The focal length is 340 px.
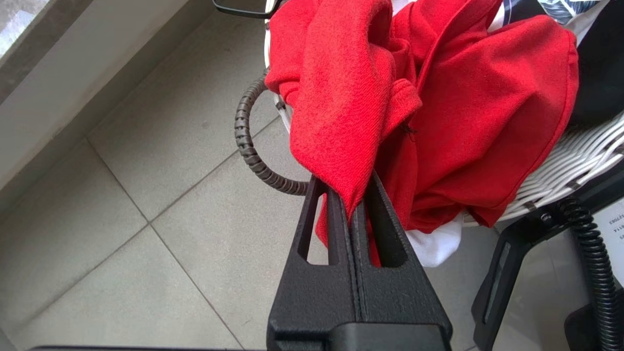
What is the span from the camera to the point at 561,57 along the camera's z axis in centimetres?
22.2

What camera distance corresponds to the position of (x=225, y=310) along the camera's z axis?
2.476 ft

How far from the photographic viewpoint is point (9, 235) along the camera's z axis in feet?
2.730

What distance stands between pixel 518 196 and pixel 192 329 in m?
0.754

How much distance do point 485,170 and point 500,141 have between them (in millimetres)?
22

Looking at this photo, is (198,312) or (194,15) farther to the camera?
(198,312)

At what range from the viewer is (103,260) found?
79.6cm

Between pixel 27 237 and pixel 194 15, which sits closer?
pixel 194 15

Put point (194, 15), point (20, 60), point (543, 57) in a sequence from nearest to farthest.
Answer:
point (543, 57) < point (20, 60) < point (194, 15)

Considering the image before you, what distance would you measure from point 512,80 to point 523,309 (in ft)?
1.020

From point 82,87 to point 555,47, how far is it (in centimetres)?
67.8

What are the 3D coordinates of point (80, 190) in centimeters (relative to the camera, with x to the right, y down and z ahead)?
(-53.8, 3.5, 77.1)

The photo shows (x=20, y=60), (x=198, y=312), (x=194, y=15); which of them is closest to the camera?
(x=20, y=60)

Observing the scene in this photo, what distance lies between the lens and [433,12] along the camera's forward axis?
20.7cm

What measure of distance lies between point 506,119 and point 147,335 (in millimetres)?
902

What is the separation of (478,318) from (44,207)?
94.6cm

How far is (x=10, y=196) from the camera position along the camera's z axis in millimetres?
768

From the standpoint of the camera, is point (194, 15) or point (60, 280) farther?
point (60, 280)

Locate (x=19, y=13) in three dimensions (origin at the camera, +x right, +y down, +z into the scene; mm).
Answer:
(-362, -201, 414)

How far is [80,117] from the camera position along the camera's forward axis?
66.8 cm

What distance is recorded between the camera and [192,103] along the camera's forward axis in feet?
2.251

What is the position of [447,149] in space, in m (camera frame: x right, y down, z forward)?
(0.086, -0.017, 0.216)

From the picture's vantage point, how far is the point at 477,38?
0.675 ft
